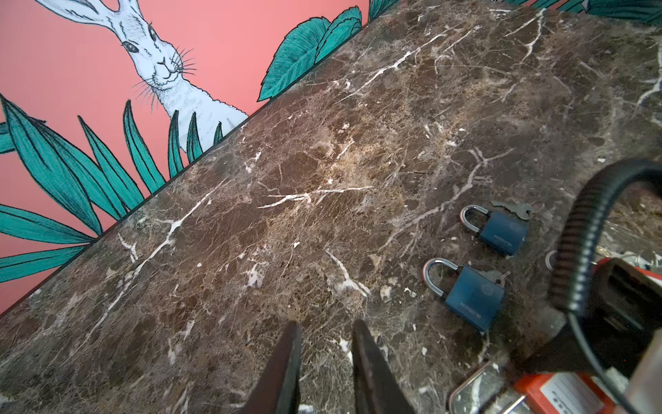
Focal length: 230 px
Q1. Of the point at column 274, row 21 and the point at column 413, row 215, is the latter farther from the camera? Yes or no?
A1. no

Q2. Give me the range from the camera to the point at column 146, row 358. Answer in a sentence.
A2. I'd estimate 0.268 m.

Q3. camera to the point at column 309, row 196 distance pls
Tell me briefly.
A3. Approximately 0.339 m.

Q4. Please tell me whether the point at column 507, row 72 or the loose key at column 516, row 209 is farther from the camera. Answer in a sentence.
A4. The point at column 507, row 72 is further away.

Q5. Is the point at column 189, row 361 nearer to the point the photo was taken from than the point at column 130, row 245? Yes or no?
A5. yes

